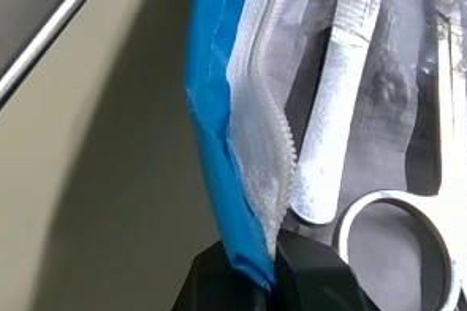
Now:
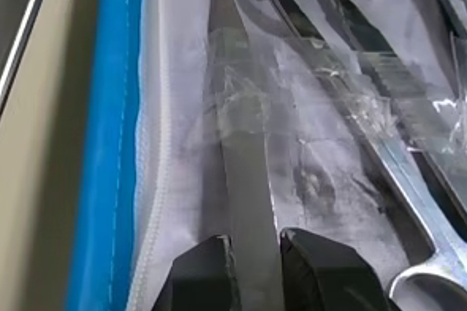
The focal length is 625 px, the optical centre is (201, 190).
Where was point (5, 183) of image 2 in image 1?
out of view
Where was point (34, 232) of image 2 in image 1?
[129, 15]
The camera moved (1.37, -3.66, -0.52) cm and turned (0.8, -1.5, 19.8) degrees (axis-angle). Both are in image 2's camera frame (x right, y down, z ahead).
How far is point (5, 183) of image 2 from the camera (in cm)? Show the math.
Match in image 1: out of view, so can't triangulate
Depth ≈ 14.3 cm
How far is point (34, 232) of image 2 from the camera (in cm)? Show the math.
Match in image 1: (129, 15)
Lens distortion: small
Without the rotation = (129, 15) rotated by (-0.8, 1.5, -19.8) degrees = (92, 56)
Parallax in y = 56 - 232 = -176 px
Pixels from centre = 56 - 190 = -134 px
Depth = (focal length * move down - pixels from centre * move ahead) / parallax = (625 * (-3.66) - (-134) * (-0.52)) / (-176) = (-2287.5 - 69.68) / (-176) = -2357.18 / (-176) = 13.4 cm
